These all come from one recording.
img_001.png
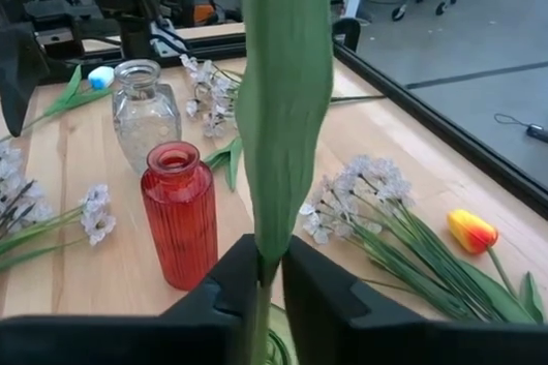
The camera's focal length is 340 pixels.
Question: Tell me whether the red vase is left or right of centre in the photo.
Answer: left

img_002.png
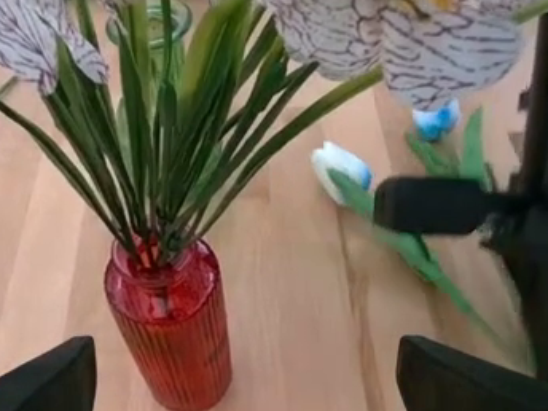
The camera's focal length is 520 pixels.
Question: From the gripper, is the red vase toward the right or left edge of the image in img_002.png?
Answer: left

